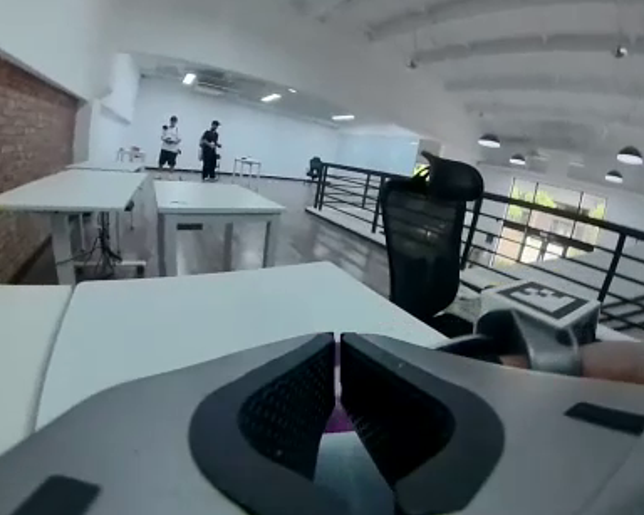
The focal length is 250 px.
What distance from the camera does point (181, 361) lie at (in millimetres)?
328

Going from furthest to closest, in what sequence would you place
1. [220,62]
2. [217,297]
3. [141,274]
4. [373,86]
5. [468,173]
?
[373,86] > [220,62] > [141,274] > [468,173] > [217,297]

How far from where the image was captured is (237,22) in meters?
2.503

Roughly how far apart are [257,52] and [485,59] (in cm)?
408.7

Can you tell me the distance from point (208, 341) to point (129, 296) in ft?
0.618

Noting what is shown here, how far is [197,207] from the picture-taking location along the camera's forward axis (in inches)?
40.11

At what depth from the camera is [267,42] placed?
2.842 m

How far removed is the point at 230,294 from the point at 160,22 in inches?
148.12

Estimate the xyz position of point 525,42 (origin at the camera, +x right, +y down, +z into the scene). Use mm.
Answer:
(3282, -3304, 2432)

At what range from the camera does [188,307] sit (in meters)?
0.435

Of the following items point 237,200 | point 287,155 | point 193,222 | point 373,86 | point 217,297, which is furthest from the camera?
point 287,155

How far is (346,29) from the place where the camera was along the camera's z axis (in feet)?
10.679

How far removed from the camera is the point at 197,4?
2.116m

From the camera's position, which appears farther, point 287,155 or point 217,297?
point 287,155

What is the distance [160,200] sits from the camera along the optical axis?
1.022 meters

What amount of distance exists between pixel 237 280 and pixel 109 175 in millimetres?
1503

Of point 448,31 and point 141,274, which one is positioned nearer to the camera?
point 141,274

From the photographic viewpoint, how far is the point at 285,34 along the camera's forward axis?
2893mm

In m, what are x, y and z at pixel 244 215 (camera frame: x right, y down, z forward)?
(-0.370, -0.192, 1.164)

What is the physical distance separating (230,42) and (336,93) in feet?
6.197

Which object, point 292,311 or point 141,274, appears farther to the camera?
point 141,274

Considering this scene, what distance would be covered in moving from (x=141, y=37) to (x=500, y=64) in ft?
19.206

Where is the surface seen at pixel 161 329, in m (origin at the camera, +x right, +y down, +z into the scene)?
(-0.251, 0.120, 0.370)
